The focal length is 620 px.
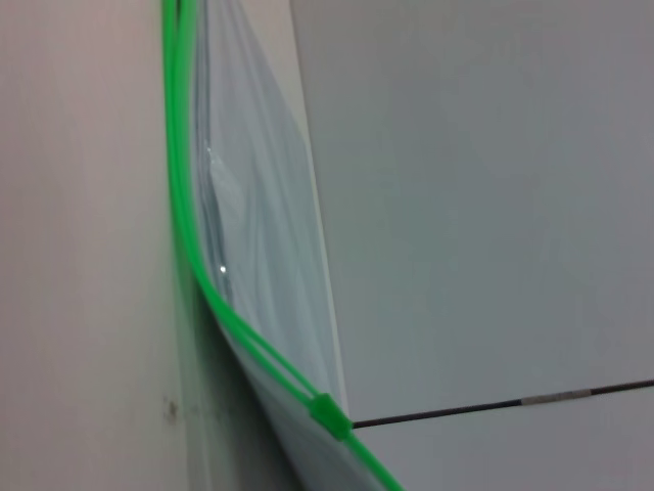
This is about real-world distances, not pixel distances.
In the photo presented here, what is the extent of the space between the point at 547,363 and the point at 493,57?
9.29 inches

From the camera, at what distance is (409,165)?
1.555 feet

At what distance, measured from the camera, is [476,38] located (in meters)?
0.491

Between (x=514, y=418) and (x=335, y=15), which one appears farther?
(x=335, y=15)

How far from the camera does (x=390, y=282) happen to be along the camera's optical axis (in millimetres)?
451

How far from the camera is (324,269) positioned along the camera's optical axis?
0.465m

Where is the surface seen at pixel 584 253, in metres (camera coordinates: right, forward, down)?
(0.170, 0.425, 0.004)

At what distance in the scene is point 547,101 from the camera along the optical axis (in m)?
0.464

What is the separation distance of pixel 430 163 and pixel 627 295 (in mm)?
164

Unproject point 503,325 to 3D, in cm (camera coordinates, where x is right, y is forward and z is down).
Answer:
(11.6, 42.4, 5.4)

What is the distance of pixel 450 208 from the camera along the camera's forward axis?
17.97 inches

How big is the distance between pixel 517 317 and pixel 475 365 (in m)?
0.044

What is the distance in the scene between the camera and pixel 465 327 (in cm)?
42.9

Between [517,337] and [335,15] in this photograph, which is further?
[335,15]

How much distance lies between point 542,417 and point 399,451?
96 mm

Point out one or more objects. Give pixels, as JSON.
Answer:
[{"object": "zipper", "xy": [188, 235]}, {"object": "small green slider", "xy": [329, 415]}]

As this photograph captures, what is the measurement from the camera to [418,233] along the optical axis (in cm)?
45.7
